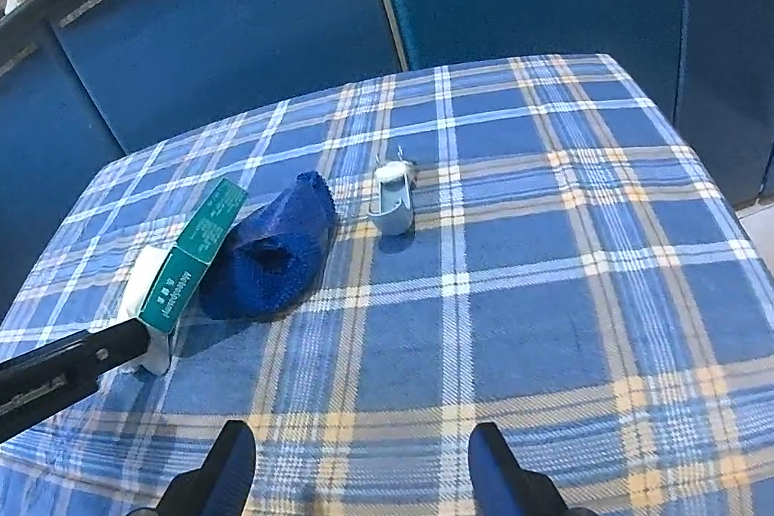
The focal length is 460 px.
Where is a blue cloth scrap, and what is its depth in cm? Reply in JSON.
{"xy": [276, 253], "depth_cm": 22.0}
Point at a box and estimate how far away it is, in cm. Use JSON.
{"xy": [197, 246], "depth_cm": 21.1}
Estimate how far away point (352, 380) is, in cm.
19.4
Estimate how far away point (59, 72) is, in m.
0.41
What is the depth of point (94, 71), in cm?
42.5
